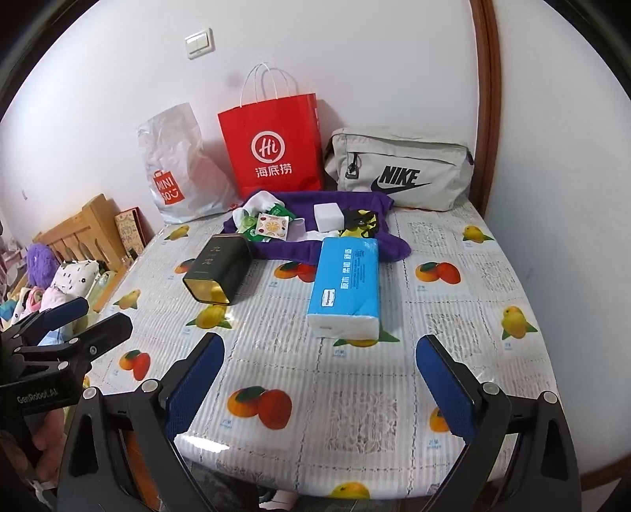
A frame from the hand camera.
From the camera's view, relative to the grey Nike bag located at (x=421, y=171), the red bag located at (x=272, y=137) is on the left.
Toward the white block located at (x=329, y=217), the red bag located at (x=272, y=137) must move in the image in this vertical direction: down.
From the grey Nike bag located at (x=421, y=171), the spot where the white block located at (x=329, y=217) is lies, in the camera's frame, 0.214m left, 0.124m down and 0.029m back.
